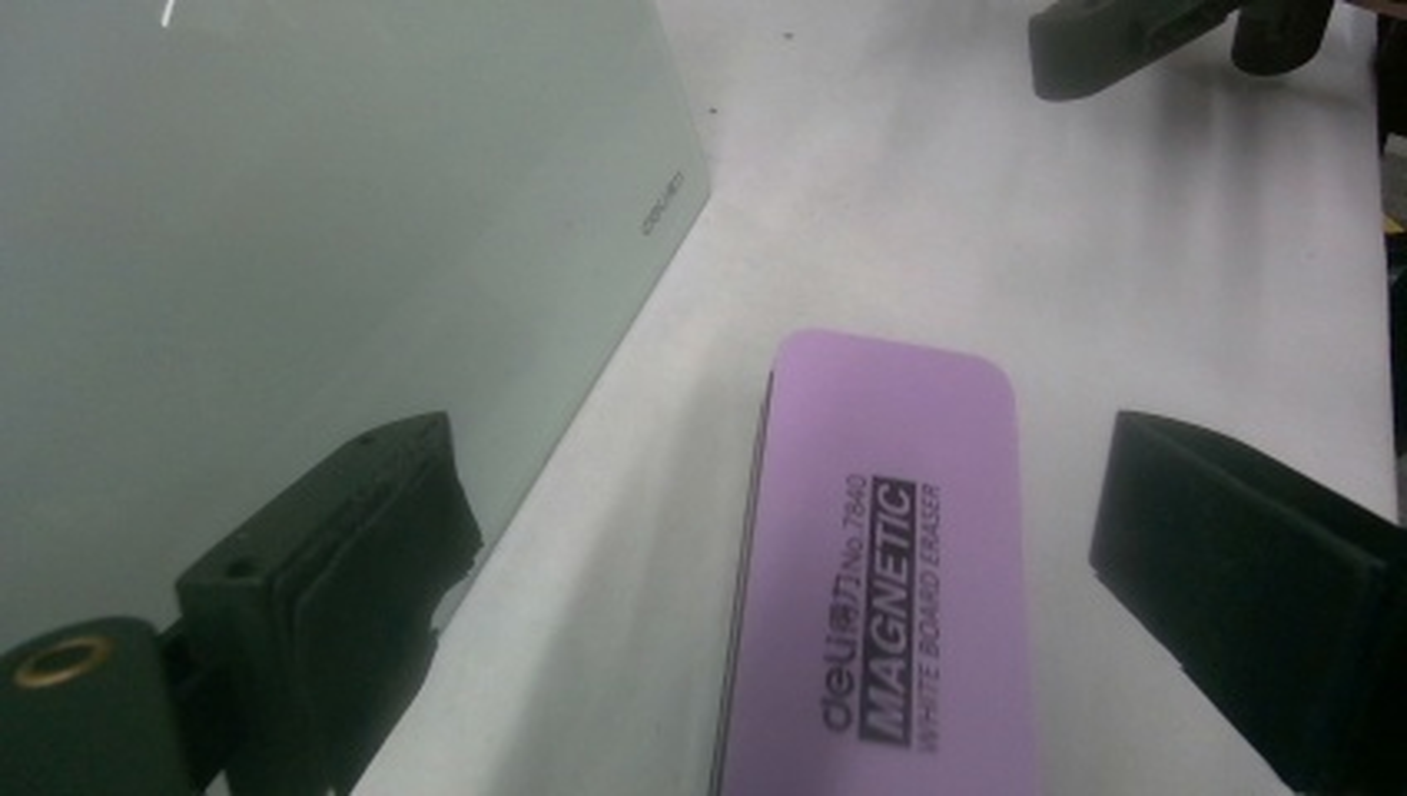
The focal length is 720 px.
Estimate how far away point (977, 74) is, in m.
0.23
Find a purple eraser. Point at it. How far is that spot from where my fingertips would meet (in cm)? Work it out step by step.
Where the fingertips would meet: pixel (769, 439), depth ≈ 11.2 cm
Purple eraser: pixel (877, 708), depth ≈ 11.5 cm
Forward = object depth − fingertip depth = 11.5 − 11.2 = 0.3 cm
Right of the fingertips ≈ 1.8 cm
Down from the fingertips ≈ 4.3 cm
Straight-line distance = √(forward² + right² + down²) = √(0.3² + 1.8² + 4.3²) = 4.7 cm
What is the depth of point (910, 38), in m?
0.24
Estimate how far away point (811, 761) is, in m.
0.11
